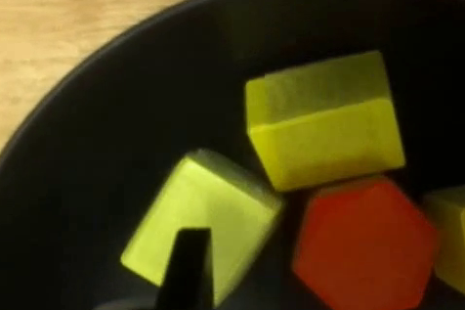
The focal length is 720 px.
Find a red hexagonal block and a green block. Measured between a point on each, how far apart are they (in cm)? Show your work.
Red hexagonal block: at (364, 253), depth: about 18.3 cm
Green block: at (213, 198), depth: about 18.3 cm
Gap in the image plane: about 4.1 cm
Depth gap = 18.3 - 18.3 = 0.0 cm
Total distance = sqrt(gap in the image plane^2 + depth gap^2) = sqrt(4.1^2 + 0.0^2) = 4.1 cm
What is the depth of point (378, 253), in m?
0.184
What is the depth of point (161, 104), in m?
0.180
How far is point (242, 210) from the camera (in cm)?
18.3
